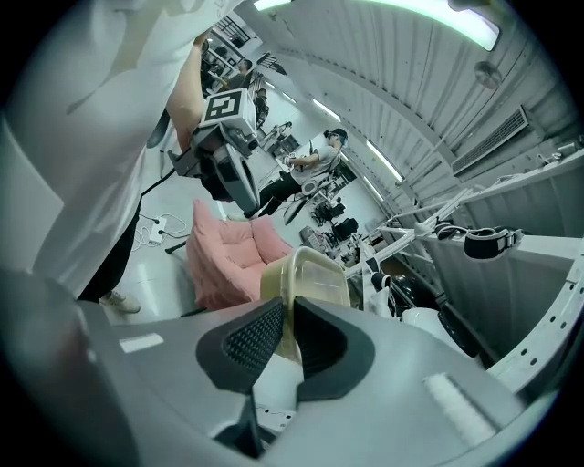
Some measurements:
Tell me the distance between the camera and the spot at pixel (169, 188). 1.189 m.
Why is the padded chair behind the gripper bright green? The padded chair isn't green; it's pink.
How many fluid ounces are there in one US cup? 8 fluid ounces
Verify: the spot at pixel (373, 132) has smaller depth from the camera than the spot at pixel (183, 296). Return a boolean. False
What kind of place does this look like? An indoor workshop or lab with a ribbed, curved ceiling
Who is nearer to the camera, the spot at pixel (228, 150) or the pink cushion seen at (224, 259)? The spot at pixel (228, 150).
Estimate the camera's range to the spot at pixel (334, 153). 1.372 m.
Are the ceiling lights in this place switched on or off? The ceiling lights are switched on.
